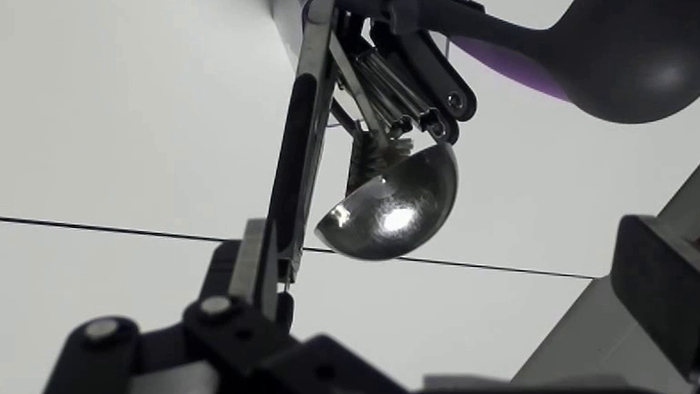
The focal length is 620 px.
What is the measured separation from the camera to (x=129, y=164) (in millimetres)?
613

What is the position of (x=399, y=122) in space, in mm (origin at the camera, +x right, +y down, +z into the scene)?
(33, -50, 414)

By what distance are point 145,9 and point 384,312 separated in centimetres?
54.0

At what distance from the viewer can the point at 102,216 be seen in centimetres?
64.3

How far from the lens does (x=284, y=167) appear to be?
320 mm

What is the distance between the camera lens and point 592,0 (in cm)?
31.4

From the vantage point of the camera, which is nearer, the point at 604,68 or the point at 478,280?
the point at 604,68

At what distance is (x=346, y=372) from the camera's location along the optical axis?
0.302 ft

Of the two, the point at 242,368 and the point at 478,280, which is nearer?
the point at 242,368

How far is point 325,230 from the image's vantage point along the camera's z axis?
1.056 ft

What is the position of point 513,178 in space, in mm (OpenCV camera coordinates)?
(204, -24, 786)

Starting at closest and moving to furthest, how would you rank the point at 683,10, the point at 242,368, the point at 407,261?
the point at 242,368
the point at 683,10
the point at 407,261

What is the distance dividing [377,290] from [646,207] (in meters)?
0.404

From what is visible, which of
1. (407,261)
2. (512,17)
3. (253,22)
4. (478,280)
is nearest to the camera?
(253,22)

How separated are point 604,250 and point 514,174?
10.00 inches

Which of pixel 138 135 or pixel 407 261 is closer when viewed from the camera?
pixel 138 135

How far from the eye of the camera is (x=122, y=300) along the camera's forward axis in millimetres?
728

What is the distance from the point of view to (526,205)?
0.826 meters

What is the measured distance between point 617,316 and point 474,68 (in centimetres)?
150.0

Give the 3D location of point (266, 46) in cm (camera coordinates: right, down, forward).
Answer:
(-7.9, -14.2, 57.5)

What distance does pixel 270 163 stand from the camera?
0.663m

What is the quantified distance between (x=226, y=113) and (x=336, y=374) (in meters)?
0.542

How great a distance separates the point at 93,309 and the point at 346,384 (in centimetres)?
70.9
